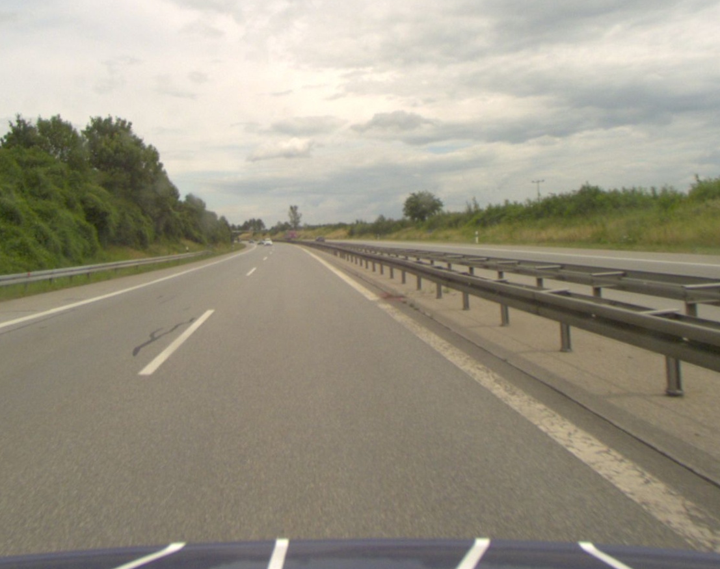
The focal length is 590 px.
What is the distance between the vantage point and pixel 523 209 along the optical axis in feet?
195

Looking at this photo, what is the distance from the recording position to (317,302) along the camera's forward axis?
1447 cm

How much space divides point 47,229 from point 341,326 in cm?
2496

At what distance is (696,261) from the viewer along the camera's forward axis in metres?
21.5

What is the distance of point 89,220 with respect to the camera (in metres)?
40.1

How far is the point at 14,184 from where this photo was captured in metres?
32.0

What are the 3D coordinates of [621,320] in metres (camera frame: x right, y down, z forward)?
(4.04, 0.55, 10.20)

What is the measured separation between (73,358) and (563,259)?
2101cm

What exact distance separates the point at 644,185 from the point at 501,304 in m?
37.3

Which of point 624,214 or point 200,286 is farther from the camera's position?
point 624,214

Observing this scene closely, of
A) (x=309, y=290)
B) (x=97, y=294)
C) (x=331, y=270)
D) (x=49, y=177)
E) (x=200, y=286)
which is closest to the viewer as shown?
(x=309, y=290)

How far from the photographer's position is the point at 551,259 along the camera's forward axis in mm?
25424

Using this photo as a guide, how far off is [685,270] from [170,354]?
15.7m

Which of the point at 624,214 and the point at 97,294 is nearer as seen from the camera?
the point at 97,294

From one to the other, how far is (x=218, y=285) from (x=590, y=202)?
35.0m

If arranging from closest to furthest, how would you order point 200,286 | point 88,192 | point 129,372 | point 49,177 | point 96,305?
point 129,372 → point 96,305 → point 200,286 → point 49,177 → point 88,192

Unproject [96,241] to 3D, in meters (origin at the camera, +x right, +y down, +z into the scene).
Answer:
(-17.00, -2.72, 35.59)

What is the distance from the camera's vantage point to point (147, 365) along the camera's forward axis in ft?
25.1

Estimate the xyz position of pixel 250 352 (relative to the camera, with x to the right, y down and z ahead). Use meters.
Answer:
(-1.65, 0.96, 8.39)

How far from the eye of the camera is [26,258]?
26.5m

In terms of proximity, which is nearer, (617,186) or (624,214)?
(624,214)

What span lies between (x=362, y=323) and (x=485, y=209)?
189ft

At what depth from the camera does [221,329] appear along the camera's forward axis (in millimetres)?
10693
